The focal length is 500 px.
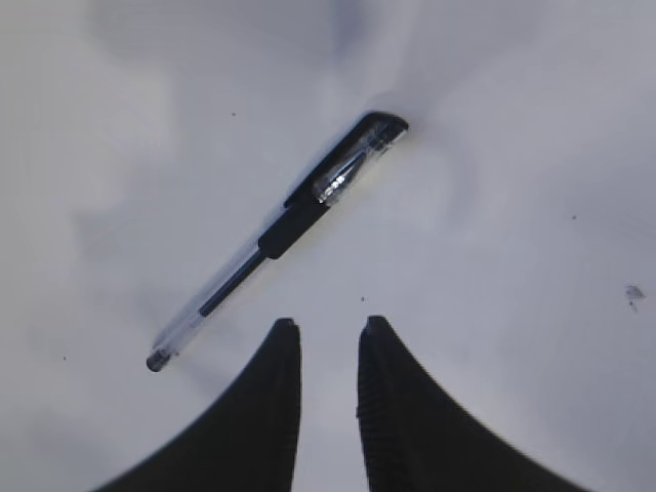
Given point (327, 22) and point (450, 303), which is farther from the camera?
point (450, 303)

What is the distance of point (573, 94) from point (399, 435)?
4.61 inches

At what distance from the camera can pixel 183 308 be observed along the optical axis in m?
0.213

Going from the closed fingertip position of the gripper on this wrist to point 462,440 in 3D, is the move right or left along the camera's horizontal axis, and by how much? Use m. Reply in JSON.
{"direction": "right", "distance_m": 0.020}

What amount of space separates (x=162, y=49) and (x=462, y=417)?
0.509 feet

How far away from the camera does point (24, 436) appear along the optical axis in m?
0.275

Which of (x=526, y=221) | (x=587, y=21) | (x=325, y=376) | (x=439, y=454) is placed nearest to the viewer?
(x=439, y=454)

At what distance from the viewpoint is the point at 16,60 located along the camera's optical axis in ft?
0.637

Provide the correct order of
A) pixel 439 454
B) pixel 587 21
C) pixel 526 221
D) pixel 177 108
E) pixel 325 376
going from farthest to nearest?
1. pixel 325 376
2. pixel 177 108
3. pixel 526 221
4. pixel 587 21
5. pixel 439 454

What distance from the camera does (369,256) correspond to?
7.13 inches

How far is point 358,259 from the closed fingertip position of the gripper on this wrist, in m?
0.064

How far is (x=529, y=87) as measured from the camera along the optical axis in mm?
148

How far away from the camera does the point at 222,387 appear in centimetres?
22.2

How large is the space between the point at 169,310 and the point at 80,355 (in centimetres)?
6.1

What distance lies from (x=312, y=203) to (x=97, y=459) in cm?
19.6

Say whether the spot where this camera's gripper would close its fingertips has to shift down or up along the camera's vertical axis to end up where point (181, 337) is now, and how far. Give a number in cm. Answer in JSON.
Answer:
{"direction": "down", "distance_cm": 2.3}

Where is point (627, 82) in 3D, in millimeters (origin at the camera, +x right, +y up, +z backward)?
(83, 40, -141)

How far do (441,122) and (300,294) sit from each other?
0.083 m

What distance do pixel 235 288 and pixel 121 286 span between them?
5.5cm

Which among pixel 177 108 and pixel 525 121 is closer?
pixel 525 121

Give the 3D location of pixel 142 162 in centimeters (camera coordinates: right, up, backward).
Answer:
(-7.1, 2.4, -19.4)

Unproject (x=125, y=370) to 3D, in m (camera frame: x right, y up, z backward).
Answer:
(-0.095, -0.067, -0.235)

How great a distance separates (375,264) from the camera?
18.1 centimetres

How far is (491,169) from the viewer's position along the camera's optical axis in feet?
0.522

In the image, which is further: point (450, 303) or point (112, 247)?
point (112, 247)

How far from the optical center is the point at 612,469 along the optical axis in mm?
185

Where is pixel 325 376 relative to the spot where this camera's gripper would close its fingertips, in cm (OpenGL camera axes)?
(0.0, -3.6, -8.4)
